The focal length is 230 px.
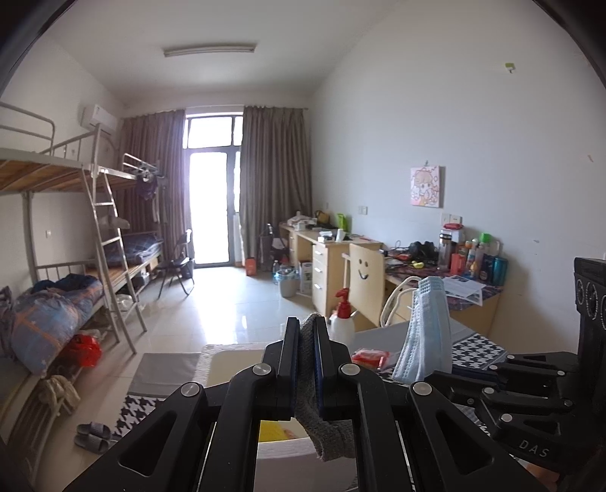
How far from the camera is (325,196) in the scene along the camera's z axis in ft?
10.72

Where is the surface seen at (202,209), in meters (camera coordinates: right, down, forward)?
(-1.677, -0.885, 3.484)

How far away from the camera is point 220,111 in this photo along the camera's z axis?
10.037 feet

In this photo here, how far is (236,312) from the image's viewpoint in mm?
2299

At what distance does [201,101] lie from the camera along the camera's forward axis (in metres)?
2.86

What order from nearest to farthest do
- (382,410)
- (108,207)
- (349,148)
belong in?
1. (382,410)
2. (108,207)
3. (349,148)

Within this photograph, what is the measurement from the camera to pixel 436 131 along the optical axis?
1.26 m

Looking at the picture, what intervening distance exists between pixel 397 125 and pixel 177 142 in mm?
3202

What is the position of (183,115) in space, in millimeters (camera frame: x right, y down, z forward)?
(-1964, -2406, 2837)

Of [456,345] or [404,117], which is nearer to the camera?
[456,345]

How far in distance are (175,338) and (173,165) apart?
2693 millimetres

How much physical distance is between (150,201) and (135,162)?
2.941 feet

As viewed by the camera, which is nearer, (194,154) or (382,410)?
(382,410)

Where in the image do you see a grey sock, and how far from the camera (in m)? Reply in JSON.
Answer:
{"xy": [325, 427], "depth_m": 0.088}

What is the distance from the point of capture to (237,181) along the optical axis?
3.55 m

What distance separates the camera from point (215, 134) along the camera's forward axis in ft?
10.77

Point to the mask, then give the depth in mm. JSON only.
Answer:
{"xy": [424, 333], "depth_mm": 149}

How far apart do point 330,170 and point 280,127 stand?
1307 millimetres

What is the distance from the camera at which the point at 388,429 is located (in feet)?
0.17
